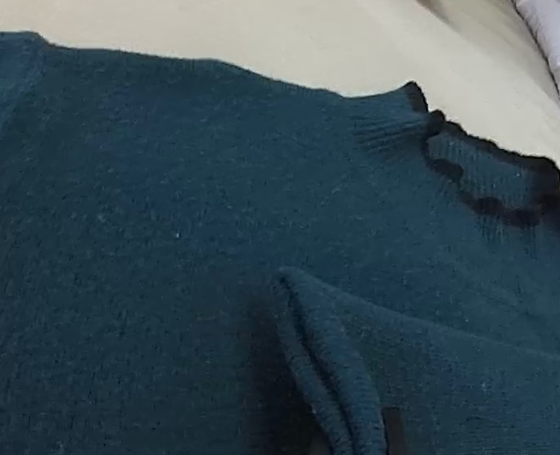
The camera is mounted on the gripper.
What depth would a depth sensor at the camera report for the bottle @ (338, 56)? I can't tell, because I don't see any bottle.
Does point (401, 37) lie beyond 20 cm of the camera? Yep.
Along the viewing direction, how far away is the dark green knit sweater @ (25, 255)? The camera is 10.5 cm from the dark green knit sweater @ (25, 255).
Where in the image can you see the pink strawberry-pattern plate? This photo doesn't show any pink strawberry-pattern plate.
